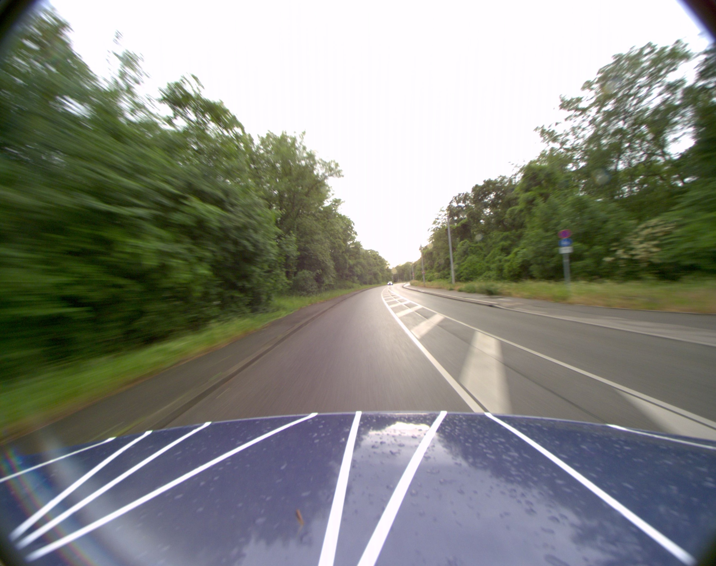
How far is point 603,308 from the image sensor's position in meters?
10.5

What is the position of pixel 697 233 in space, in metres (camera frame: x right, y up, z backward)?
(15.39, 2.37, -11.44)

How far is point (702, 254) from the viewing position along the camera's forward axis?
1114 cm

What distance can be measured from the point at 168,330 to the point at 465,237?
46116 millimetres

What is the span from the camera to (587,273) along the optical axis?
1541 cm

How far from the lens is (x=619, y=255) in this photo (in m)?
14.3

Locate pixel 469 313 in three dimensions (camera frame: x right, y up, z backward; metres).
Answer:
(5.23, -1.32, -11.95)

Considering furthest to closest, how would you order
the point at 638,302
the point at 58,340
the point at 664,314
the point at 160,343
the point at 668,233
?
1. the point at 668,233
2. the point at 638,302
3. the point at 664,314
4. the point at 160,343
5. the point at 58,340

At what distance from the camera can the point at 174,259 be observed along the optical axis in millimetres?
6464

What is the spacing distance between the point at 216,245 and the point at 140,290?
299cm

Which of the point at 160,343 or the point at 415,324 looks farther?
the point at 415,324

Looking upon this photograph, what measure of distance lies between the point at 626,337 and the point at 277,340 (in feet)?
30.7

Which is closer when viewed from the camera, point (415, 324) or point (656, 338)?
point (656, 338)

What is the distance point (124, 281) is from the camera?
563 centimetres

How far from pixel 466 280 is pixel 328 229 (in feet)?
60.6

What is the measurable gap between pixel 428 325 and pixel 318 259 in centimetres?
1777

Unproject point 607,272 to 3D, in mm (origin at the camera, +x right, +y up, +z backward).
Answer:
(14918, 772, -15121)

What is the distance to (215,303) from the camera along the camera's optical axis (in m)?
10.8

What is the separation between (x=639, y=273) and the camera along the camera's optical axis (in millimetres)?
13964

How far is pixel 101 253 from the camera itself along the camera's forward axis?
537 centimetres

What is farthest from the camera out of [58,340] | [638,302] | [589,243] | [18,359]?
[589,243]

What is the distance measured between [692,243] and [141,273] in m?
21.1

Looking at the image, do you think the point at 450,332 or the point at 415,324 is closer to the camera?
the point at 450,332
